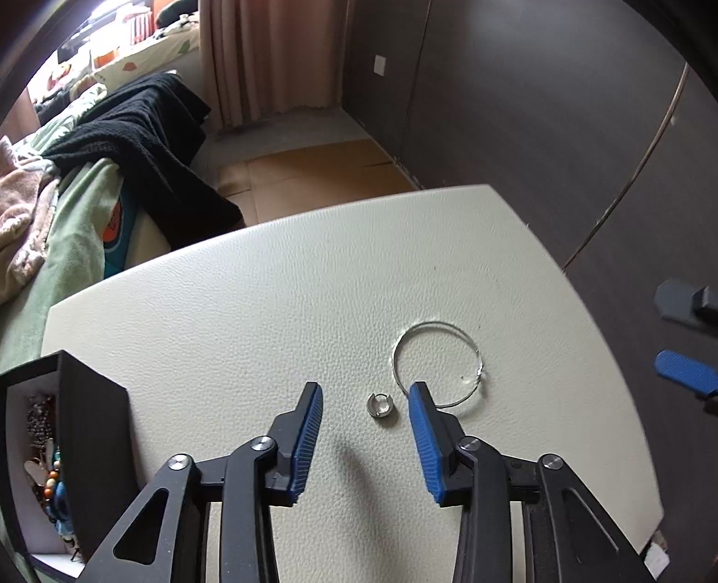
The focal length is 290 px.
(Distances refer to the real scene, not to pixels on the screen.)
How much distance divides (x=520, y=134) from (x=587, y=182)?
19.1 cm

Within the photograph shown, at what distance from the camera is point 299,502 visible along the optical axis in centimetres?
10.1

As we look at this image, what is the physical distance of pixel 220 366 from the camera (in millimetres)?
135

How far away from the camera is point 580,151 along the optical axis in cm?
36.3

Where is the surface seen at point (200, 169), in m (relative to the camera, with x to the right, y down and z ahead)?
(-0.658, -0.523, 0.979)

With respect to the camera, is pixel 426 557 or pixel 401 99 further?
pixel 401 99

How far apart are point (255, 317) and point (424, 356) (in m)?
0.096

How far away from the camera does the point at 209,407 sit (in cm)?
12.2

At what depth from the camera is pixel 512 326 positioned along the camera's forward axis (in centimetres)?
15.9

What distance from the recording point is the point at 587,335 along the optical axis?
157 mm

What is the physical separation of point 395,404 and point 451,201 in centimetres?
16.9

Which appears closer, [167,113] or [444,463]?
[444,463]

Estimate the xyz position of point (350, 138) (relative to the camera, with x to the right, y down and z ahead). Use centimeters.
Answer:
(-4.1, -68.2, 114.0)

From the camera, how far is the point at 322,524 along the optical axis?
9.6 centimetres

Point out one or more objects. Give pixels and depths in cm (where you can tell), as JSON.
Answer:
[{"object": "black jewelry box", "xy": [91, 434]}, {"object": "green sheet", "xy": [80, 212]}, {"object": "white table", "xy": [251, 318], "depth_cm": 15.2}, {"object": "small silver ring", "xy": [380, 405]}, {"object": "thin wire bangle", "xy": [473, 346]}, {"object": "black blanket", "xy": [144, 147]}]

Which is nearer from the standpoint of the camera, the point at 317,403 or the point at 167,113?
the point at 317,403

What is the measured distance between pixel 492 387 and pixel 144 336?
20.9 centimetres

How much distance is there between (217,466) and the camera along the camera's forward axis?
62 mm
